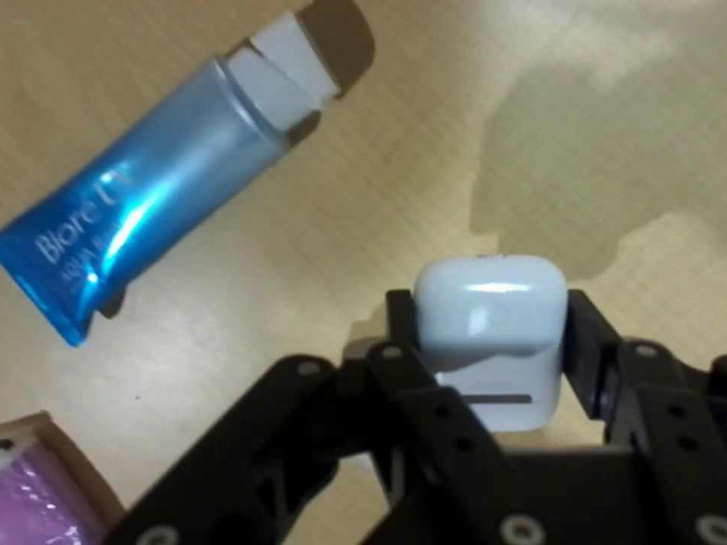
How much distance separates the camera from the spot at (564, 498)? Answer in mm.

Approximately 85 mm.

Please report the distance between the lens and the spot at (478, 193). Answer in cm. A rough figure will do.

Roughly 22 cm from the viewpoint.

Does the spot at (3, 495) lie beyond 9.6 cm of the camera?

Yes

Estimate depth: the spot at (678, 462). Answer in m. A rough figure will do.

The depth is 0.08 m.

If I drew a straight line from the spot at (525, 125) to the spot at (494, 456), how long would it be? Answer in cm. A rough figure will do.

They're about 15 cm apart.

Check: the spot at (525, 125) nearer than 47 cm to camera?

Yes

